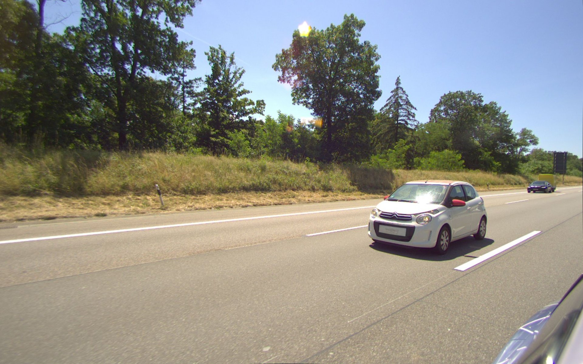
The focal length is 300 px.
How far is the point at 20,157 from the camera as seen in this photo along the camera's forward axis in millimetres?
12938

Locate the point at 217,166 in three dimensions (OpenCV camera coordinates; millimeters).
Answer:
(-4265, -739, 18404)

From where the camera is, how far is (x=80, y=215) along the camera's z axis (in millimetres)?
11103

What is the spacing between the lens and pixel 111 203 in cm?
1272

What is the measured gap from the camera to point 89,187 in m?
13.0

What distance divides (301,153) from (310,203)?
9.74 meters

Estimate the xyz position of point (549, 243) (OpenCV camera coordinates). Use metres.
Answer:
(6.00, 1.43, 6.90)

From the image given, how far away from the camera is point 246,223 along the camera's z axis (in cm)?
977

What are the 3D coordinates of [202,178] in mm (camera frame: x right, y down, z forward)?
(-4672, 17, 16638)

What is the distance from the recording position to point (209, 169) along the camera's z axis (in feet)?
58.4

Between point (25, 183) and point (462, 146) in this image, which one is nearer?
point (25, 183)

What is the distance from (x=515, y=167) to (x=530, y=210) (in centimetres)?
7124

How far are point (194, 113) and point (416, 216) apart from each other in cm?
2772

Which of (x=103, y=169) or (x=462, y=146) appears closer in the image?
(x=103, y=169)

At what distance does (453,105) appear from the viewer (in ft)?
207

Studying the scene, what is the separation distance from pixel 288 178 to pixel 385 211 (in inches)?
546

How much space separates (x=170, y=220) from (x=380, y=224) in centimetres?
717

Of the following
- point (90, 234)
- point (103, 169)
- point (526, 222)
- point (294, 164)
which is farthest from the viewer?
point (294, 164)

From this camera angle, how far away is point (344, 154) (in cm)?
3843

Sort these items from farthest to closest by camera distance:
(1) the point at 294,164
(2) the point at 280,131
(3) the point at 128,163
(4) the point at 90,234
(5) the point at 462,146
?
(5) the point at 462,146 > (2) the point at 280,131 > (1) the point at 294,164 > (3) the point at 128,163 > (4) the point at 90,234

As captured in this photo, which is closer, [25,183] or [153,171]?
[25,183]

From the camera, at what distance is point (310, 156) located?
29.2 meters

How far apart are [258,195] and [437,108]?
199 ft
